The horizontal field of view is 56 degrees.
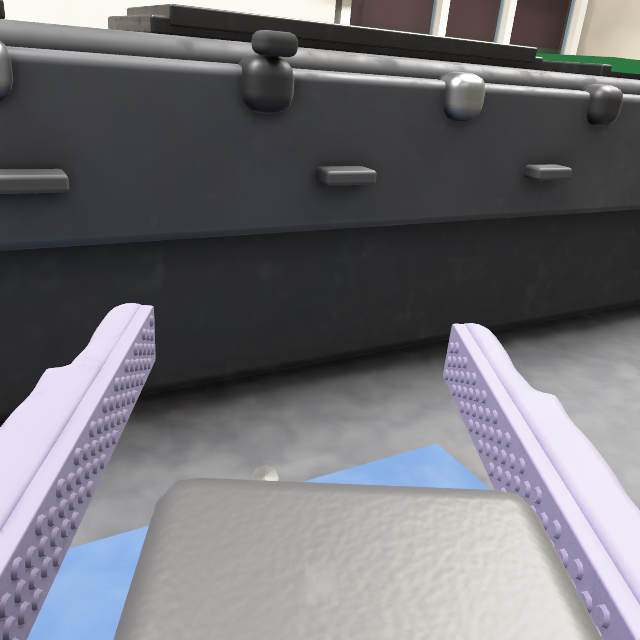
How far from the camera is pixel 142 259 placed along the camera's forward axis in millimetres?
619

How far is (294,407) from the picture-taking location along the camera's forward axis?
0.699 m

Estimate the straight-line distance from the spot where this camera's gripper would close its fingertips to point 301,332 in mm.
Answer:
586

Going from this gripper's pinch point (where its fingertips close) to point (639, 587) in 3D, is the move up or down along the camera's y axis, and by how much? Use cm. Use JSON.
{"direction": "down", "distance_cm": 3.1}

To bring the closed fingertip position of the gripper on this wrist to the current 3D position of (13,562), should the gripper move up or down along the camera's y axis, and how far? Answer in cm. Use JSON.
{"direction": "down", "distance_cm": 2.7}

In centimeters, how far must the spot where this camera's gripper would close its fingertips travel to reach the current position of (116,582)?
35.2

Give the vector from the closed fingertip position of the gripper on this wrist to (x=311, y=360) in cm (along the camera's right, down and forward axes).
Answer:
(-0.6, 4.6, 61.3)

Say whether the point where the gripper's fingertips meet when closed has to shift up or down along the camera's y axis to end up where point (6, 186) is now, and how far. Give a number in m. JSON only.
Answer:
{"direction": "up", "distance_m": 0.109}

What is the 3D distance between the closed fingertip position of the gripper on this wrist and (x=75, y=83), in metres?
0.418

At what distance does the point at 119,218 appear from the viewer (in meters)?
0.542

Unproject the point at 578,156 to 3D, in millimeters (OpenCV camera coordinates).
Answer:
(342, -216, 800)

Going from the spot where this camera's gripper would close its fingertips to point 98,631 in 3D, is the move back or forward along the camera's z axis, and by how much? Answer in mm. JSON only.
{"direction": "forward", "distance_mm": 229}

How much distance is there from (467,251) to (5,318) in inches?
22.67

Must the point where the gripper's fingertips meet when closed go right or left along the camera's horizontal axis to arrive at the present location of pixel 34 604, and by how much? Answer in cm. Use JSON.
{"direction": "left", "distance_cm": 3.7}

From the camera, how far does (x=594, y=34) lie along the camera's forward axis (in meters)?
3.870

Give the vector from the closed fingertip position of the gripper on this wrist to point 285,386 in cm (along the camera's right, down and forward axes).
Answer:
(-3.8, 7.6, 57.3)

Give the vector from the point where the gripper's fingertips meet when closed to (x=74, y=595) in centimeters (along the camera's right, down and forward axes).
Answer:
(-16.6, 18.6, 25.3)

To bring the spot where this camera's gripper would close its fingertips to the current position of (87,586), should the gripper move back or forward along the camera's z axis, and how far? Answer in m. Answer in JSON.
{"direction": "forward", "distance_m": 0.261}

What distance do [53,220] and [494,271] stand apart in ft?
1.982

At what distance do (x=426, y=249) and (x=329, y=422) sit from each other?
275 mm
